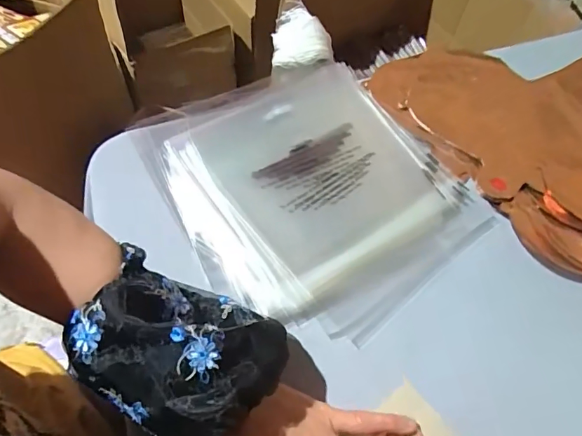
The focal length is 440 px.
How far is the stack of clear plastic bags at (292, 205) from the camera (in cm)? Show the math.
Opposite edges: (182, 109), (379, 327)
Physical size ≈ 29.7 cm
Size in the image = sqrt((379 - 182)^2 + (327 - 109)^2) = 294 px
Distance = focal length * physical size / size in the image = 440 * 29.7 / 294 = 44.4 cm
